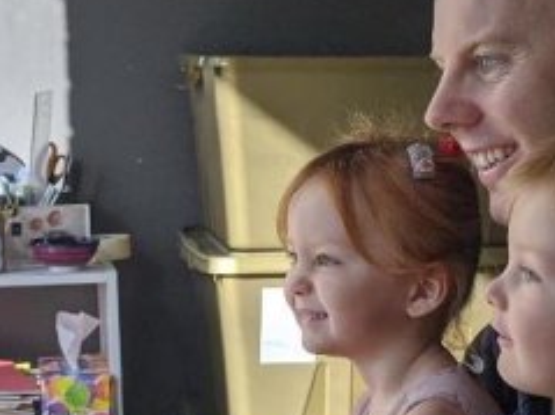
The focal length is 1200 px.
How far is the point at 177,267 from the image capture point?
2988 millimetres

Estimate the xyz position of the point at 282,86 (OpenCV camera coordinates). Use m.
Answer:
(0.01, -0.26, 2.59)

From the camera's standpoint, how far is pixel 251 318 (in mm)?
2605

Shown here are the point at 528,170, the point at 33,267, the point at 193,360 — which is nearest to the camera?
the point at 528,170

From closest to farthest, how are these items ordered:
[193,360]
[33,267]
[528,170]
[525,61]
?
[528,170] → [525,61] → [33,267] → [193,360]

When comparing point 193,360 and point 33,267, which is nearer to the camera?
point 33,267

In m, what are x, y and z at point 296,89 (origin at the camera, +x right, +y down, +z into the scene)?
(0.04, -0.25, 2.60)

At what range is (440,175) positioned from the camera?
1.36 meters

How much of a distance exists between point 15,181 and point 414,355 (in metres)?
1.58

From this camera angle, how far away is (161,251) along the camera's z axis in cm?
297

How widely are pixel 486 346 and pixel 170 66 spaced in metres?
1.77

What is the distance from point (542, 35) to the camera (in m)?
1.21

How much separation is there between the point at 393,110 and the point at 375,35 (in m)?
0.48

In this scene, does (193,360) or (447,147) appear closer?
(447,147)

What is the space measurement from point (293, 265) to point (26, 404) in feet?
4.18

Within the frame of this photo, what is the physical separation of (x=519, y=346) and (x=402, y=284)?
0.38m

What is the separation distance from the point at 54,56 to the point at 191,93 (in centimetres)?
35

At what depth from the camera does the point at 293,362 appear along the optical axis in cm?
260

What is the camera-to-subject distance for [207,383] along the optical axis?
2.99m

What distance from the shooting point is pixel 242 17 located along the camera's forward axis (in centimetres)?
297

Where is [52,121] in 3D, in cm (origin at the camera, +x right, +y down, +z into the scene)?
(-55, -21, 289)

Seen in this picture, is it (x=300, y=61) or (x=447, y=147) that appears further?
(x=300, y=61)

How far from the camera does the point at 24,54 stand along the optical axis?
9.42ft
